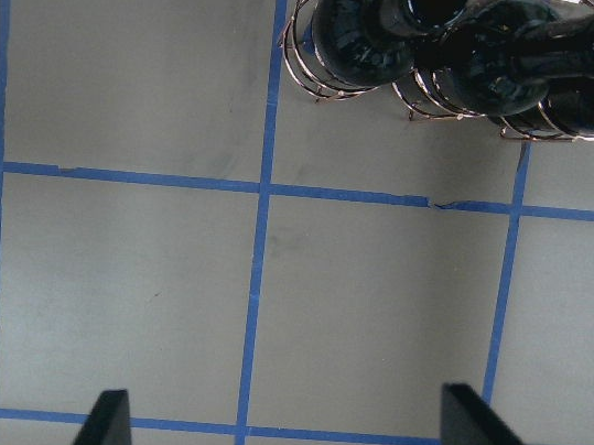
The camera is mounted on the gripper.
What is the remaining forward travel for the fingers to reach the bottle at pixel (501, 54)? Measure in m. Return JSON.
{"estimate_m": 0.139}

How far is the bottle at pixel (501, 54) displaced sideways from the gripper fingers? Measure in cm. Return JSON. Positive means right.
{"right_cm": 13.3}

